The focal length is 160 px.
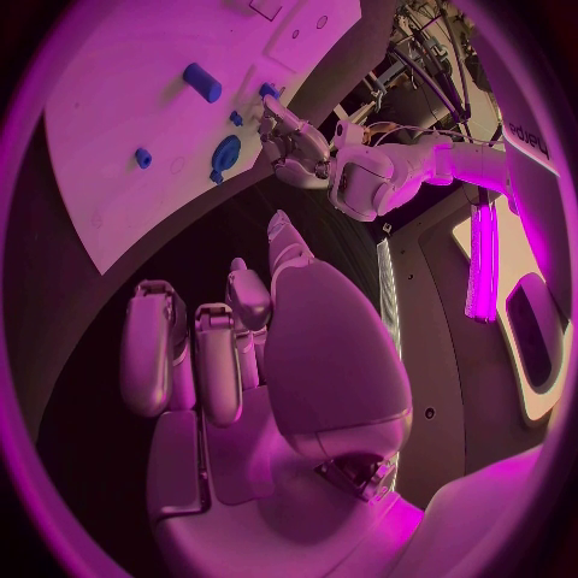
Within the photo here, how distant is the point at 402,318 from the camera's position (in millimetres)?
1532

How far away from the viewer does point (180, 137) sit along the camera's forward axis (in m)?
0.14

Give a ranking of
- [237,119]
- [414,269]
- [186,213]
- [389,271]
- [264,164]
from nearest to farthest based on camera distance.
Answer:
[237,119] < [186,213] < [264,164] < [414,269] < [389,271]

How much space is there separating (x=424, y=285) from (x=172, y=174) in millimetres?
2236

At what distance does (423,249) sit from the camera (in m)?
1.77

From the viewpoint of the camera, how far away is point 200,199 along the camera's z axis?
12.08 inches

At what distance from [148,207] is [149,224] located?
3.4 cm

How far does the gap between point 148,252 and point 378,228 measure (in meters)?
3.15

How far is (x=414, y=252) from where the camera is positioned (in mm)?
1891

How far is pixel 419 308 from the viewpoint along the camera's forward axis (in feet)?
4.63

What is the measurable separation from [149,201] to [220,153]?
0.414 feet

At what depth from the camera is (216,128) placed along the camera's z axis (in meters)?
0.18

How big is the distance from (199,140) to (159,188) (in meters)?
0.07

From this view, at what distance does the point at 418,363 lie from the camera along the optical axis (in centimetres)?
112.6

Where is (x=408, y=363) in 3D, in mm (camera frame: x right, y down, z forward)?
(1166, 558, 1204)

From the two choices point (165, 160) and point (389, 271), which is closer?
point (165, 160)

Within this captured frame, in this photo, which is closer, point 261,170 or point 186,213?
point 186,213

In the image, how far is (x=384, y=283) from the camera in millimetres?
2074

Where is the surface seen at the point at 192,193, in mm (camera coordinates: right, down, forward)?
(-167, -139, 246)

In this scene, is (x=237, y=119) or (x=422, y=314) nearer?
(x=237, y=119)

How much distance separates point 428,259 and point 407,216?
1.09 meters

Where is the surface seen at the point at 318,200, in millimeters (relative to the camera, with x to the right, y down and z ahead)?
(377, -794, 1693)

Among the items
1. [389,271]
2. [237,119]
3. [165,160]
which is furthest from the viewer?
[389,271]
